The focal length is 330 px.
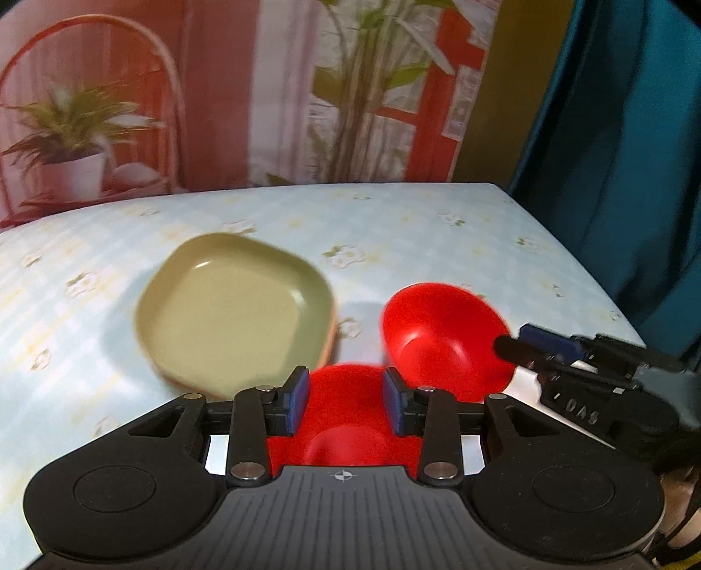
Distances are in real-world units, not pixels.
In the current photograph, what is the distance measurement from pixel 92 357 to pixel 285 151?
43.1cm

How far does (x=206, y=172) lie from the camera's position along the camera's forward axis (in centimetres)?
49.7

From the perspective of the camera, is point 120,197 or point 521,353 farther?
point 120,197

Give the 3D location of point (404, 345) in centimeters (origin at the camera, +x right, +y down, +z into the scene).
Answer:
(5.3, 4.3, 28.1)

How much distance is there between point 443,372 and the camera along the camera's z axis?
0.274m

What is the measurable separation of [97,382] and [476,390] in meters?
0.325

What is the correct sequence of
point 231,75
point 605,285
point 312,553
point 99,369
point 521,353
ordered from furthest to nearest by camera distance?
point 605,285 → point 231,75 → point 99,369 → point 521,353 → point 312,553

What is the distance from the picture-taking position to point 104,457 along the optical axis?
53mm

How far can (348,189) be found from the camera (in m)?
0.496

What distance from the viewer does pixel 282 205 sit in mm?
431

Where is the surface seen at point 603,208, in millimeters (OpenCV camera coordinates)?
(421, -143, 393)

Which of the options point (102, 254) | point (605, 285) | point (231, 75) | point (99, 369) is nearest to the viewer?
point (99, 369)

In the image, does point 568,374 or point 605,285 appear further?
point 605,285

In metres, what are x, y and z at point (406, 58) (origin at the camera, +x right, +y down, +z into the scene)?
(0.100, -0.384, 0.420)

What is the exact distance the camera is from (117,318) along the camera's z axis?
0.260 metres

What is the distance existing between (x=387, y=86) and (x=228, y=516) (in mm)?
565

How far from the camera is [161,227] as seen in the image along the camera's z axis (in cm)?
36.4

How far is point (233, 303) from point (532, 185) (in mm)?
689

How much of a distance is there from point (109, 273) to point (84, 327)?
7.8 cm

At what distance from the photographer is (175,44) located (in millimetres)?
317

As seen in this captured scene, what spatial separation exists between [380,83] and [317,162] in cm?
17.9

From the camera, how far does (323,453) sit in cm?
20.0

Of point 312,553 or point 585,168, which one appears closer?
point 312,553
